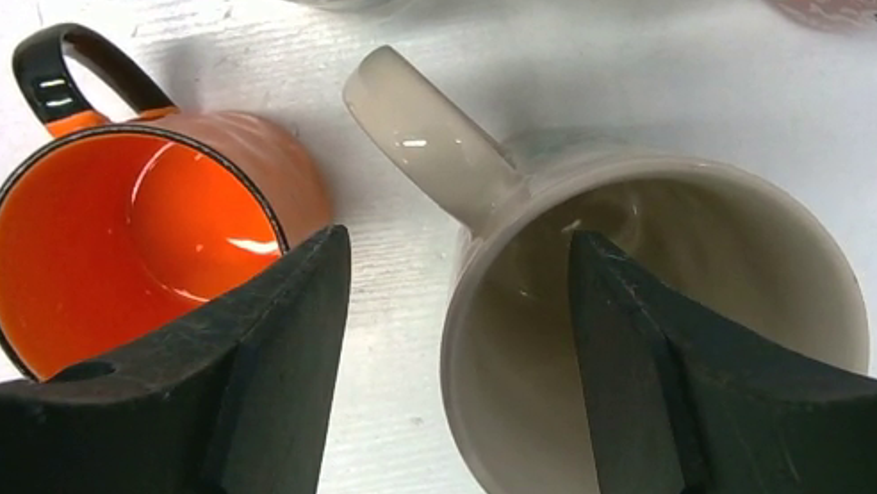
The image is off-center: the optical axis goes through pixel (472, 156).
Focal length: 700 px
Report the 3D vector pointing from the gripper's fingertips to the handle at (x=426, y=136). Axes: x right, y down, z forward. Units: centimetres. (-0.7, -2.3, 0.8)
